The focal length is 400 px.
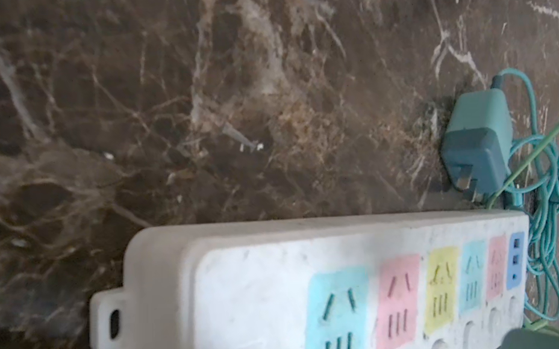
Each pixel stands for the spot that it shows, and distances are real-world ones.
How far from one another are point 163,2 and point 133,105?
2.9cm

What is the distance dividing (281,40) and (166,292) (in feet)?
0.33

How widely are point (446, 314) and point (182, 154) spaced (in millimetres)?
146

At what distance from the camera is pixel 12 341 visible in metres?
0.08

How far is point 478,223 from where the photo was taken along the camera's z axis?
23.0cm

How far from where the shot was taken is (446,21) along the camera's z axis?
0.27 meters

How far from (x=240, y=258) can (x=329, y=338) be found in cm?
4.6

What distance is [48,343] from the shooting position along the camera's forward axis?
0.280 ft

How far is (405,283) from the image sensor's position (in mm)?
162

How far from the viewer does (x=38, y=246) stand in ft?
0.28

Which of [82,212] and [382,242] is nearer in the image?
[82,212]

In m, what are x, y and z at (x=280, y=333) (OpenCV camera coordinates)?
(0.000, 0.039, 0.104)

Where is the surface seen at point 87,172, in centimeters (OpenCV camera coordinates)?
(-4.8, 0.0, 9.5)

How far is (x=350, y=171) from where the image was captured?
7.58 inches

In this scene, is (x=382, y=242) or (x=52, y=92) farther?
(x=382, y=242)

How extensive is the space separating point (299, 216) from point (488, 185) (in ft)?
0.53

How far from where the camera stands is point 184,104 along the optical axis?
0.12 meters

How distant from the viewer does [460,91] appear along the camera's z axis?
11.72 inches

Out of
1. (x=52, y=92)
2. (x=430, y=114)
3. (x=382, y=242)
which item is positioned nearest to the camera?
(x=52, y=92)

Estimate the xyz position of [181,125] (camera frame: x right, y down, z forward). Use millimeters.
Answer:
(-30, -13, 118)

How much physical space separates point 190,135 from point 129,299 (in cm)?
5.0

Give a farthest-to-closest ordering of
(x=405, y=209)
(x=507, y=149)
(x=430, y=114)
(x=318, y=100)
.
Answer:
(x=507, y=149) > (x=430, y=114) > (x=405, y=209) > (x=318, y=100)

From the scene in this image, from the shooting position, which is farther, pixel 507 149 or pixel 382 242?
pixel 507 149
